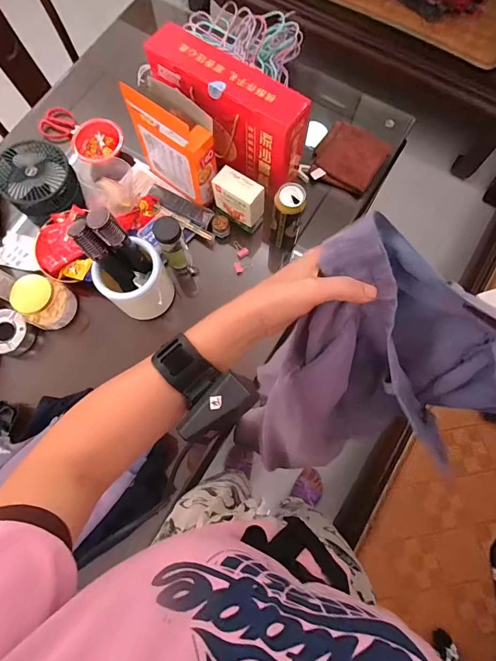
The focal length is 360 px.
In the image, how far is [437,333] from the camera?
334 millimetres

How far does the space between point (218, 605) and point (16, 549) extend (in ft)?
0.40

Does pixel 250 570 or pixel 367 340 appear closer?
pixel 250 570

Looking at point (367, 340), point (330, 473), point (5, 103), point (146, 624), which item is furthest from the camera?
point (330, 473)

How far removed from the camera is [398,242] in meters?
0.30

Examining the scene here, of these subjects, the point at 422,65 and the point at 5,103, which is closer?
the point at 5,103

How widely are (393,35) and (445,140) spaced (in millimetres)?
442

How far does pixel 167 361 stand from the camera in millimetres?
297

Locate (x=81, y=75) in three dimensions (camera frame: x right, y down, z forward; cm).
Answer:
(-47.8, -72.9, 103.2)

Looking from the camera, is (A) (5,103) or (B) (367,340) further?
(A) (5,103)

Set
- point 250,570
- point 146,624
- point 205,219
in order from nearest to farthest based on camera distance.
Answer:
1. point 146,624
2. point 250,570
3. point 205,219

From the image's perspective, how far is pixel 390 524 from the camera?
32.27 inches

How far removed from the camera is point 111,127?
34.57 inches

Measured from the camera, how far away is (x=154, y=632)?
7.27 inches

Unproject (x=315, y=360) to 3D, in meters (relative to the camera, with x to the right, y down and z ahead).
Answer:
(0.066, 0.029, 0.352)

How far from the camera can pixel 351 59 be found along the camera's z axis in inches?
61.12

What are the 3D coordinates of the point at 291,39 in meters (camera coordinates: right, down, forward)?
(0.106, -0.719, 0.889)

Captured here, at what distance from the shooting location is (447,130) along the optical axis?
1460 millimetres

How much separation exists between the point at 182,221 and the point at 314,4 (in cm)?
118.6

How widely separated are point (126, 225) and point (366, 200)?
1.917ft

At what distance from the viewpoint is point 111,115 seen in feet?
3.50

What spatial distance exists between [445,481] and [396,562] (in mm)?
206

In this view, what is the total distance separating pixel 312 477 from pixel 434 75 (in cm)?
157.4
